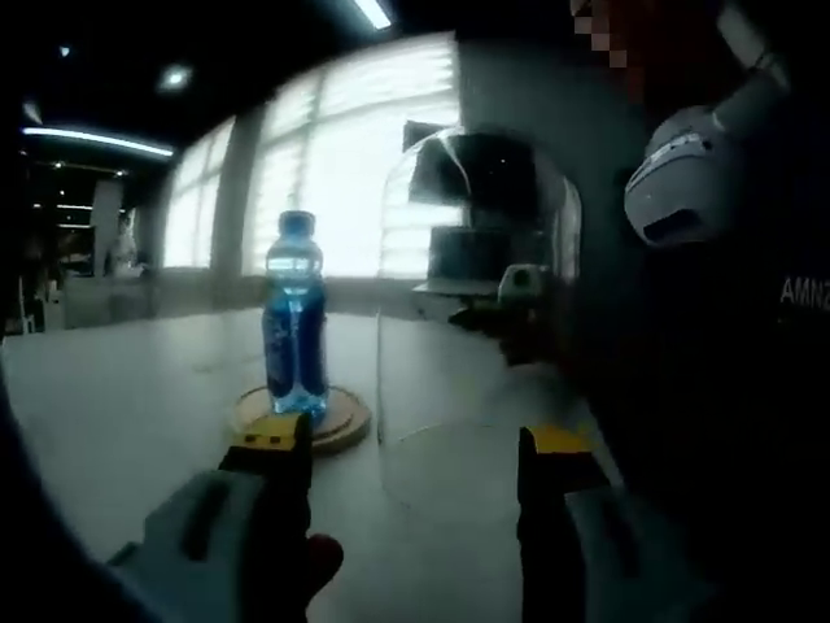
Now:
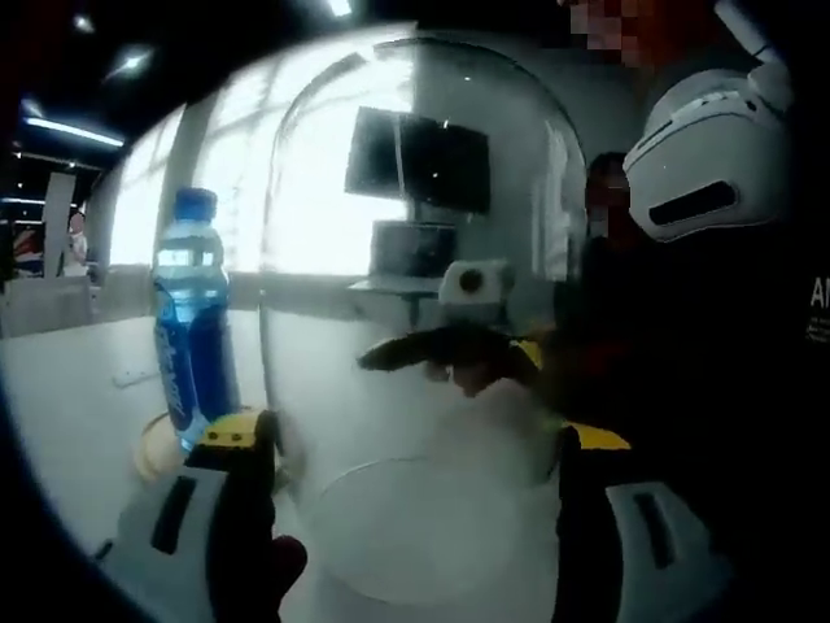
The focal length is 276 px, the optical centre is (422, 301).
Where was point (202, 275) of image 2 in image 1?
[313, 277]
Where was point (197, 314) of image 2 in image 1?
[306, 306]
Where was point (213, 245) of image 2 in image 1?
[319, 255]
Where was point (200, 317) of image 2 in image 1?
[307, 308]
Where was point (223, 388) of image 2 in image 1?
[319, 366]
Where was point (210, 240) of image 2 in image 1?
[317, 251]
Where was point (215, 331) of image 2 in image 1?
[318, 320]
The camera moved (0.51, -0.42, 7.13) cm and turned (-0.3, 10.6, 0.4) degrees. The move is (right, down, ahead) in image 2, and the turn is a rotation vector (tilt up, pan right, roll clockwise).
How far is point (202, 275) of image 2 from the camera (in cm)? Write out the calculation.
Match in image 1: (313, 277)
Lens distortion: too large to triangulate
Depth ≈ 14.3 cm
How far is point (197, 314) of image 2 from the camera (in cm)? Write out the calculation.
Match in image 1: (306, 306)
Lens distortion: too large to triangulate
Depth ≈ 13.9 cm
